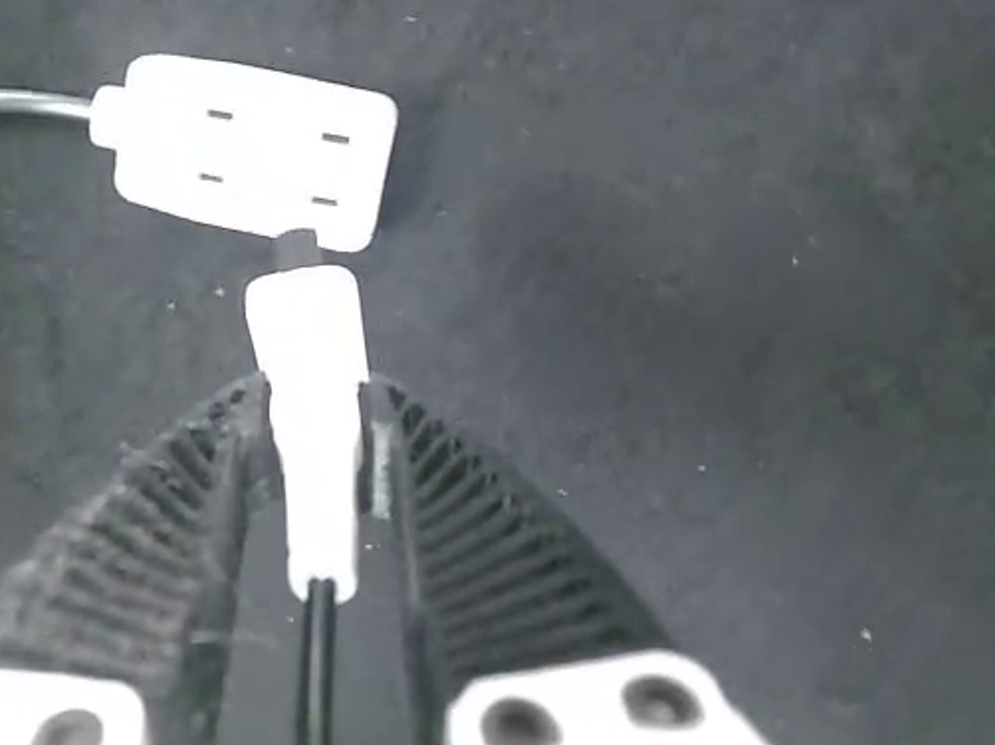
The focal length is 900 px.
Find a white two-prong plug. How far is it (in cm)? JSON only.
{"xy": [312, 343], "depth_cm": 12.8}
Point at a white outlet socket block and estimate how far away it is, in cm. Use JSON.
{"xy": [254, 149], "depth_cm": 16.9}
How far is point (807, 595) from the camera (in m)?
0.212
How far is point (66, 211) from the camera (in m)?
0.187
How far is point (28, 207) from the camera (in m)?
0.186
